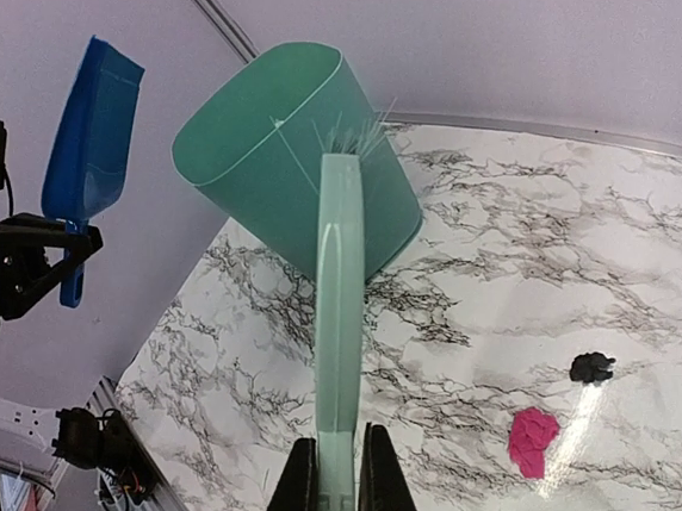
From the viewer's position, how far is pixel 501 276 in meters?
0.454

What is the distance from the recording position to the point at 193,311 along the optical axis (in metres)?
0.699

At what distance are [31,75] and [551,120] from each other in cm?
84.1

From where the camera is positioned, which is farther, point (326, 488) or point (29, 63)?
point (29, 63)

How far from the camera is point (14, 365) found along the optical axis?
60.0 centimetres

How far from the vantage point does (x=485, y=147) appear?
57.0 centimetres

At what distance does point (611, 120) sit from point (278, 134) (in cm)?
45.1

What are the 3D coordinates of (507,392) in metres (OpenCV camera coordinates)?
(0.170, 0.139, 0.381)

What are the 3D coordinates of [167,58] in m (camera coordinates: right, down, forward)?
(-0.332, -0.381, 0.683)

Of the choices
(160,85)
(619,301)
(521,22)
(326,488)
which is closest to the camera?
(326,488)

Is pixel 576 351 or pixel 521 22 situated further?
pixel 521 22

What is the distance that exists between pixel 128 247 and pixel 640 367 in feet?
2.720

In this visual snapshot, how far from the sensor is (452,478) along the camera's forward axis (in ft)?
1.178

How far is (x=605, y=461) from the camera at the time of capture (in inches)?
11.57

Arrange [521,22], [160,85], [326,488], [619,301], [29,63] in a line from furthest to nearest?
[160,85] > [29,63] > [521,22] > [619,301] > [326,488]

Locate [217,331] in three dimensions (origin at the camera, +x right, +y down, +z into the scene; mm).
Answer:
(-200, 125, 642)

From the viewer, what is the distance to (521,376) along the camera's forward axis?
38.3cm

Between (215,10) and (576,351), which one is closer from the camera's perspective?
(576,351)

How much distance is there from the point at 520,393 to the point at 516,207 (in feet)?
0.771

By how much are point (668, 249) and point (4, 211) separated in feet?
3.125

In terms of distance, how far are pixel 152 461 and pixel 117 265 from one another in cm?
38.1

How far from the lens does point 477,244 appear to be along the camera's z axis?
49.4 cm

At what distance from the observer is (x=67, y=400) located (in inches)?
27.18
